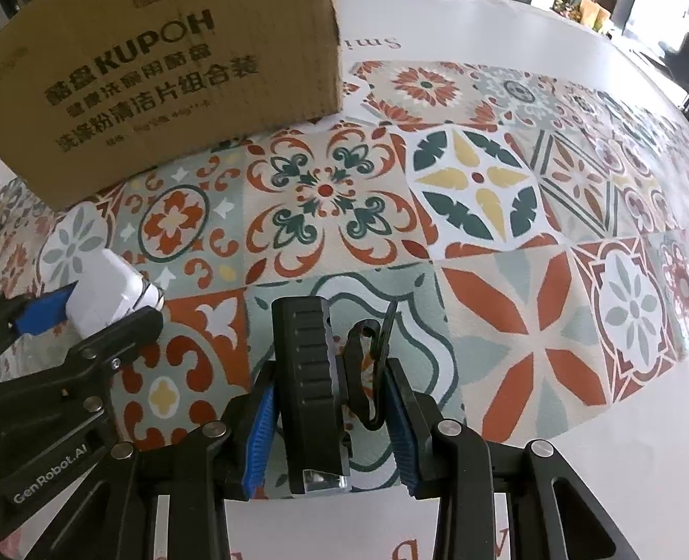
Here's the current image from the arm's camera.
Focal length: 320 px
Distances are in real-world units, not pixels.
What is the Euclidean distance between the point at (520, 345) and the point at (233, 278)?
14.5 centimeters
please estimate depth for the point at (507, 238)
15.7 centimeters
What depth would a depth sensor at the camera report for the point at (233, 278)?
15.1 centimeters
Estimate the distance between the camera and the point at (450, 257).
15.3 centimeters
